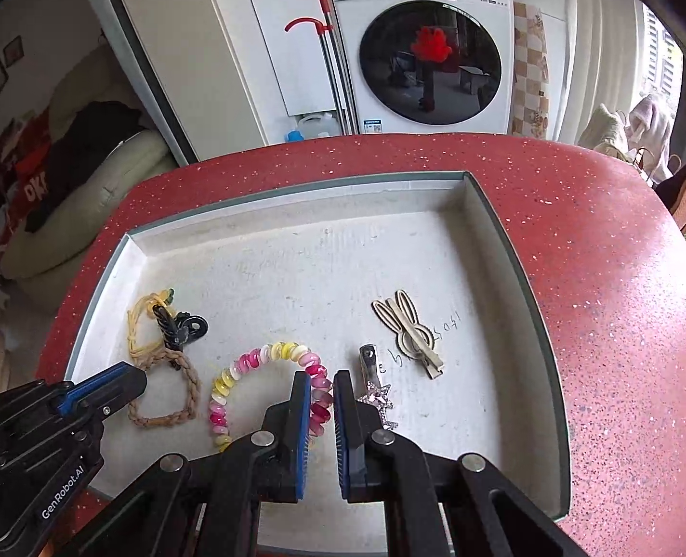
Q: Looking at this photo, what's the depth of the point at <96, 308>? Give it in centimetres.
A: Roughly 17.2 cm from the viewpoint.
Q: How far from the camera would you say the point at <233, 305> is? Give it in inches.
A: Looks like 7.3 in.
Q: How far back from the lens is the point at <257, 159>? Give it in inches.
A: I'd say 12.4 in.
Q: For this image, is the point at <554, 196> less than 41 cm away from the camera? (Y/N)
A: Y
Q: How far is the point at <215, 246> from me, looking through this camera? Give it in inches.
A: I'd estimate 8.9 in.
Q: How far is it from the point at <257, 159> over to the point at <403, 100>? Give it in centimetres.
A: Just about 84.8 cm.
